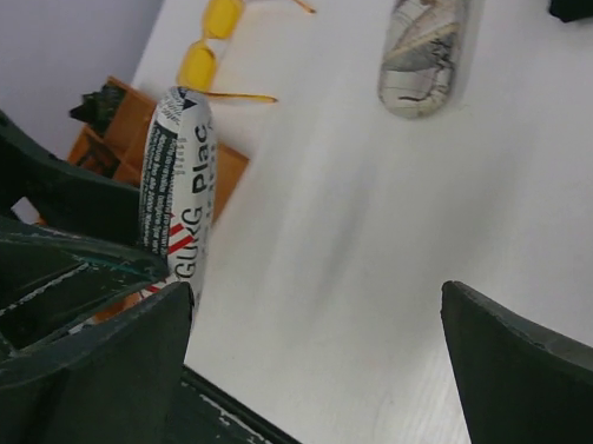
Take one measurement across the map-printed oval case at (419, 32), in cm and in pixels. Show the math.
Real span ≈ 6.2 cm
Endpoints: (389, 27), (460, 40)
Span in pixels = √((460 - 389)² + (40 - 27)²) = 72 px
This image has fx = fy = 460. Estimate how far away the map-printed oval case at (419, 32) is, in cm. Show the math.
Distance from the camera = focal length × real span / span in pixels = 460 × 6.2 / 72 = 39.6 cm
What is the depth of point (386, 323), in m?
0.365
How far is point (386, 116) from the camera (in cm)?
42.0
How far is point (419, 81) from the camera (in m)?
0.369
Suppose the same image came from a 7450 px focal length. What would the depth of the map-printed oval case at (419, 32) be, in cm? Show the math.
Distance from the camera = focal length × real span / span in pixels = 7450 × 6.2 / 72 = 641.5 cm
